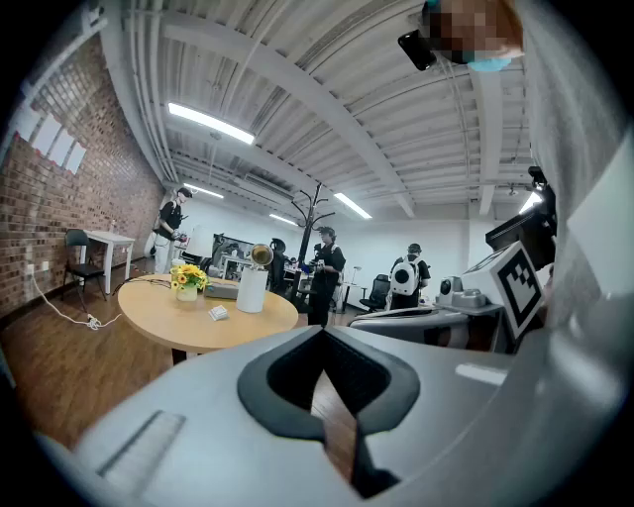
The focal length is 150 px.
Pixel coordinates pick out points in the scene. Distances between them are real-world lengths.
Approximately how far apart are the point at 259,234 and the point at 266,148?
3.127m

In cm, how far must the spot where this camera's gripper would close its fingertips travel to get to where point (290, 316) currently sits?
75.5

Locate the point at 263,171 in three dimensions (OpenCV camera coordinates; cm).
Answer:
(-138.4, -195.0, 324.0)

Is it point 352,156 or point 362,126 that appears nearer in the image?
point 362,126

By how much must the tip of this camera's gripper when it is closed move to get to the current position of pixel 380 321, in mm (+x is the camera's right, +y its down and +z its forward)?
(46, 8, 11)

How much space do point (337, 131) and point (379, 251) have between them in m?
2.984

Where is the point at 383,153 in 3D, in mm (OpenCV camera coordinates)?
(1028, -1589, 2056)

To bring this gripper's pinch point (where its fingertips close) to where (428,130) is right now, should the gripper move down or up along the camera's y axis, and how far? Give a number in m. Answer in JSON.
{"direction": "up", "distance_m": 1.625}

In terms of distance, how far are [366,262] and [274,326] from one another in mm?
3655

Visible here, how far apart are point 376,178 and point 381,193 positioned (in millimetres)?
540

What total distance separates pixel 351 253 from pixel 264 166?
3.158 m

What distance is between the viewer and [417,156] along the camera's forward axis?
6.132ft

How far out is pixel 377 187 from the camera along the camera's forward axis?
3047 millimetres

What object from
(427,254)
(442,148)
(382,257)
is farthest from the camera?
(382,257)

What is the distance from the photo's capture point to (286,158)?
2674 mm

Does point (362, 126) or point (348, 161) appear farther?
point (348, 161)

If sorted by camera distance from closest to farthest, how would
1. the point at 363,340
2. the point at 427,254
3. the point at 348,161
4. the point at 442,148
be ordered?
the point at 363,340
the point at 442,148
the point at 348,161
the point at 427,254

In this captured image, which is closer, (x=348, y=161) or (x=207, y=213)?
(x=348, y=161)

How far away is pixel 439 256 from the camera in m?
2.784

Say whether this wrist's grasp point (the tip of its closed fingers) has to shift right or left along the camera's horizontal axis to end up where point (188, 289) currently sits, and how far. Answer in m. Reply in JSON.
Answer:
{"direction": "left", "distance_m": 0.615}

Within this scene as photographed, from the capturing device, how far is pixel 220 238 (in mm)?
2116

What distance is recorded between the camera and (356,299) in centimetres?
400.3

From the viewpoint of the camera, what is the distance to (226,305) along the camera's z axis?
67.0cm

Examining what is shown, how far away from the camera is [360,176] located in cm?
284.1

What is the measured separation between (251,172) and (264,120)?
1841mm

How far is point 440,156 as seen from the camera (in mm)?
1678

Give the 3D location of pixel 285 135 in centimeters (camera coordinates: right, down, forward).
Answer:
(-56.3, -191.9, 205.1)
